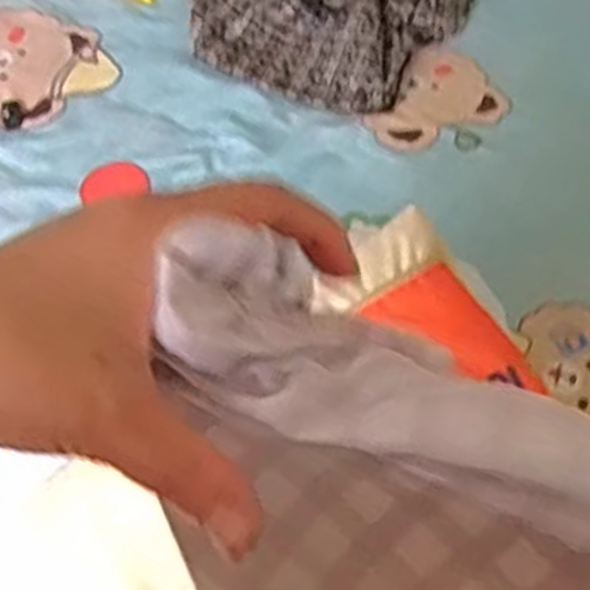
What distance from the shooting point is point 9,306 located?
10.10 inches

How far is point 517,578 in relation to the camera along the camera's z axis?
30.1 centimetres

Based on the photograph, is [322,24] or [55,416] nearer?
[55,416]

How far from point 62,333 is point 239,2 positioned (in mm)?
1049

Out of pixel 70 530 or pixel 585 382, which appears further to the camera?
pixel 585 382

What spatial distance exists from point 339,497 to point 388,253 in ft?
1.389

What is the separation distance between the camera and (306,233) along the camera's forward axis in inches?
11.58

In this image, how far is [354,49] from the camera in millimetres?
1200

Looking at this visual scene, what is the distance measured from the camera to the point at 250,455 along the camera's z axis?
32.2 centimetres

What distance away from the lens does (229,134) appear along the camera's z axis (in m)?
1.150

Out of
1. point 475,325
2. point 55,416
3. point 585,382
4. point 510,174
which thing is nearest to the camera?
point 55,416

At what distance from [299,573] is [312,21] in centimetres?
99.8

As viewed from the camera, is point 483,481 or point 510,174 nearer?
point 483,481

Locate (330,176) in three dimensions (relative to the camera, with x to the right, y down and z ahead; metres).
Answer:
(0.042, -0.139, 1.121)

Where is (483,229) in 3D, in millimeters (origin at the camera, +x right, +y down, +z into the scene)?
(215, -75, 1085)

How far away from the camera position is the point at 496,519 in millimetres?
302

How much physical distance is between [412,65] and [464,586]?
992mm

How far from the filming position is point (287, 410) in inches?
10.66

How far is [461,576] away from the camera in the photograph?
302 mm

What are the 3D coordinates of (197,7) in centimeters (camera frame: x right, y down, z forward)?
(-12.5, -36.9, 123.0)

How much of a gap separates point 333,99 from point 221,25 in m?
0.179

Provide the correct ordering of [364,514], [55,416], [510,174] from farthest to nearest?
[510,174], [364,514], [55,416]

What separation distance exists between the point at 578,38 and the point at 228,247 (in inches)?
43.98
